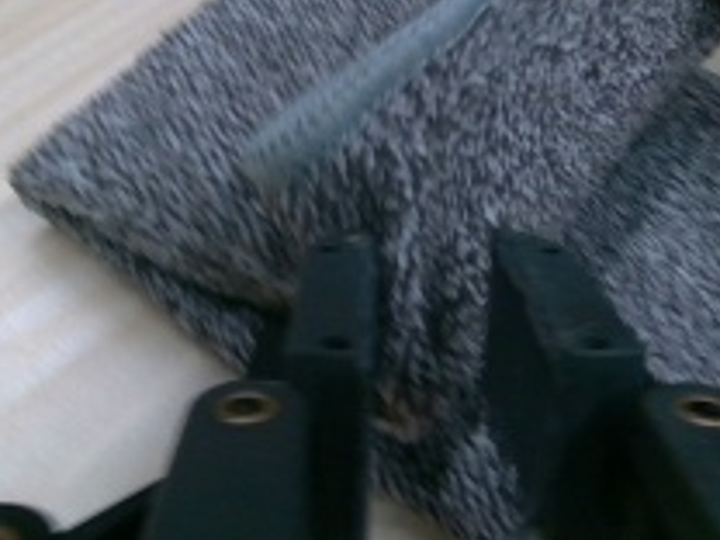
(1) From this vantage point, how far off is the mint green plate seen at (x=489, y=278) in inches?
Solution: I'd need a view that shows the mint green plate, and this one doesn't.
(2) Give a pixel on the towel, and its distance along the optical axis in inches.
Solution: (x=465, y=64), 5 in
